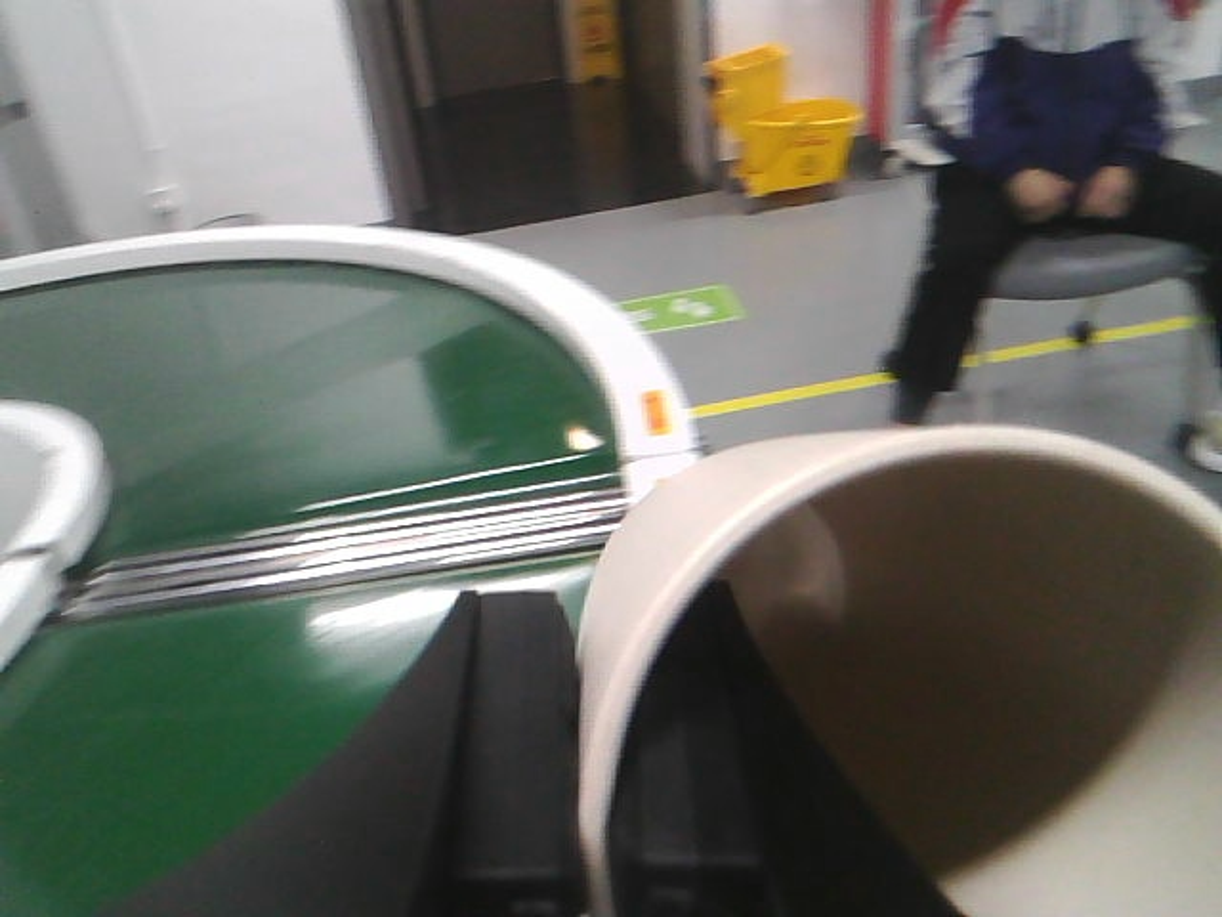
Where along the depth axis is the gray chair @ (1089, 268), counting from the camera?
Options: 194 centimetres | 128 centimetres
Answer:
194 centimetres
